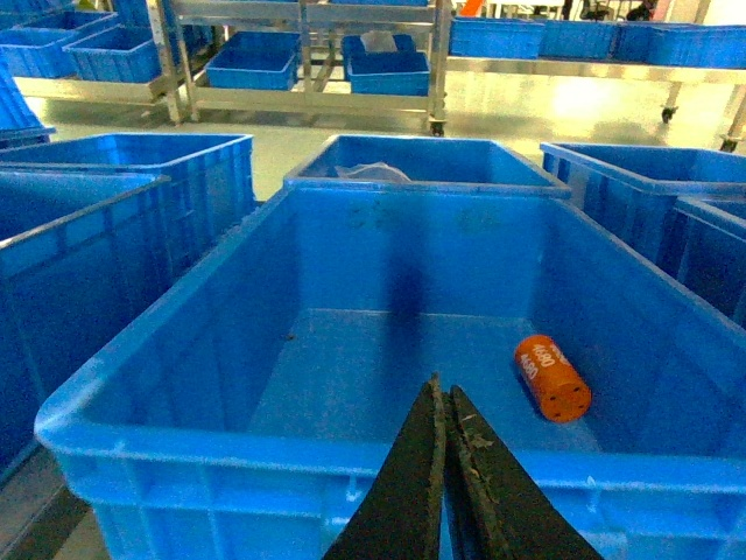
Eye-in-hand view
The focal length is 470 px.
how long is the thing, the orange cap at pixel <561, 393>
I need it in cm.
8.4 cm.
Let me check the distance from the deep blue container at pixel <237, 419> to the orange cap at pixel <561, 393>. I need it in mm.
268 mm.
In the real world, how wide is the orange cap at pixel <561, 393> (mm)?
41 mm.
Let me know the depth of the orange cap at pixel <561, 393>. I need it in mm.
396 mm.
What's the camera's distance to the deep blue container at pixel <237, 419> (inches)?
14.2 in.
